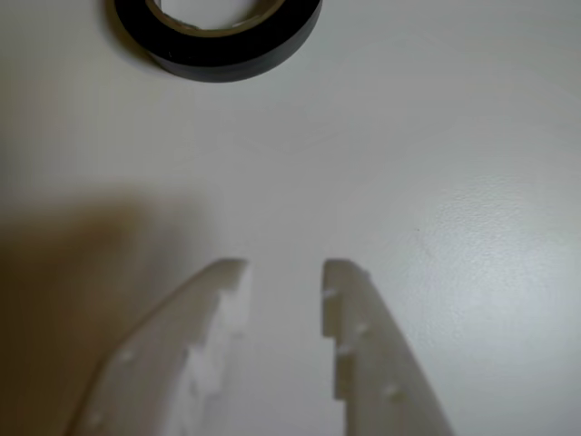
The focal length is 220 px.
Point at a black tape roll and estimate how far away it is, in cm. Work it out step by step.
Pixel: (221, 41)
Edges: (135, 41), (304, 41)
Size in the image = 304 − 135 = 169 px
Actual size ≈ 11.4 cm
Depth = focal length × actual size ÷ size in the image = 220 × 11.4 ÷ 169 = 14.8 cm
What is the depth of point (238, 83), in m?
0.157
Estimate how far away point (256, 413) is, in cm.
13.8
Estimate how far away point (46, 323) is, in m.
0.146
